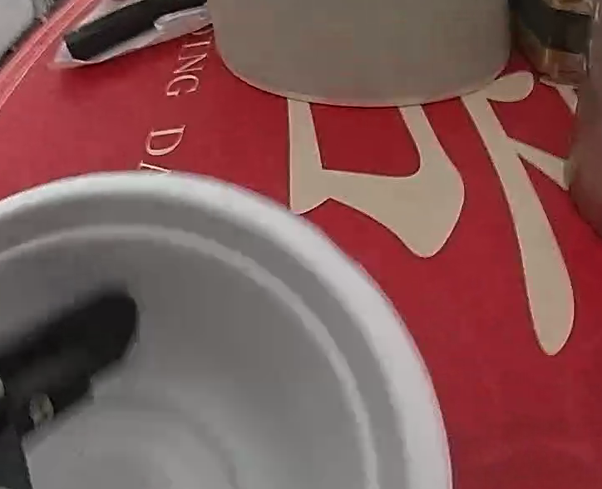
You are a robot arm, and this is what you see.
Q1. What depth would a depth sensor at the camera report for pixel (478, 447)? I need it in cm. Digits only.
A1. 12.4

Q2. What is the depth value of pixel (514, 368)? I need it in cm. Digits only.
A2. 13.7

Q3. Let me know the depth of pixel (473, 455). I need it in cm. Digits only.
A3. 12.3

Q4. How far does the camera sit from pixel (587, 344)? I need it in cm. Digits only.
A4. 13.9

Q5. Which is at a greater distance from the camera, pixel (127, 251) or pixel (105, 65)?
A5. pixel (105, 65)

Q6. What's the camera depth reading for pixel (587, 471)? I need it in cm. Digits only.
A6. 11.6

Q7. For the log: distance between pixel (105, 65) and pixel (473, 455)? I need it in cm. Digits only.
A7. 28.1

